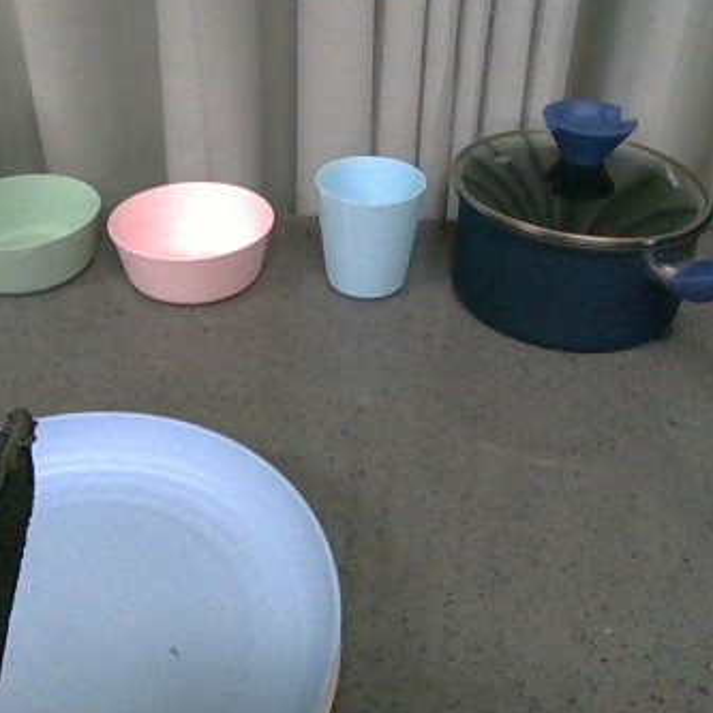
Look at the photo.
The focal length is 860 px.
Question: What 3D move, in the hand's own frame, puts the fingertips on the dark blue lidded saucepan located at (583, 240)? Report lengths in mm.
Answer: 151mm right / 168mm down / 359mm forward

